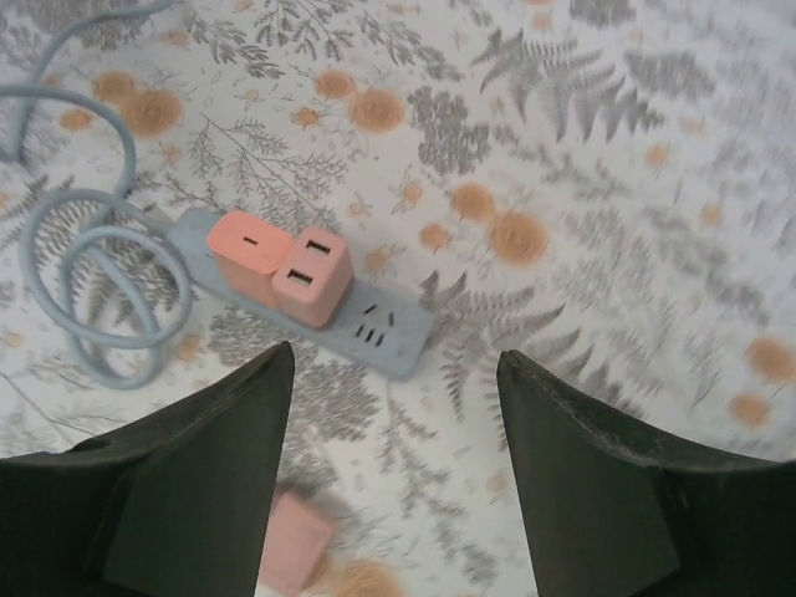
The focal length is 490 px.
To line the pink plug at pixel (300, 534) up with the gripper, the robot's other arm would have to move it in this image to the right.
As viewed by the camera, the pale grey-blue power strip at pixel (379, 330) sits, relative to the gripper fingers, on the left.
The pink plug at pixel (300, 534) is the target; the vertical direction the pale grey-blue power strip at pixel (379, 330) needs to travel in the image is down.
